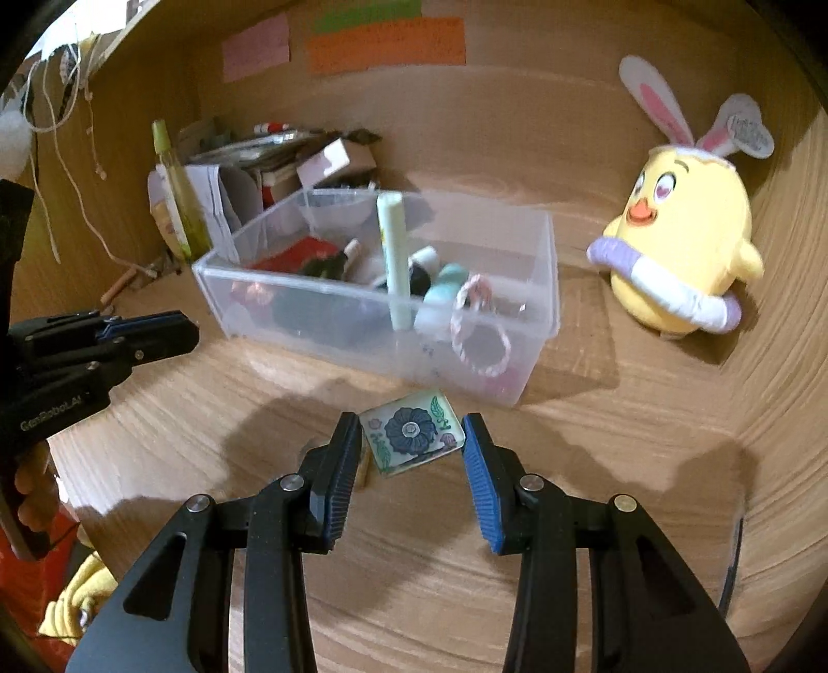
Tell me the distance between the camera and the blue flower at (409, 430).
From the lens, the blue flower at (409, 430) is about 116 millimeters away.
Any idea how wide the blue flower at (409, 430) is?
The blue flower at (409, 430) is approximately 18 millimeters in width.
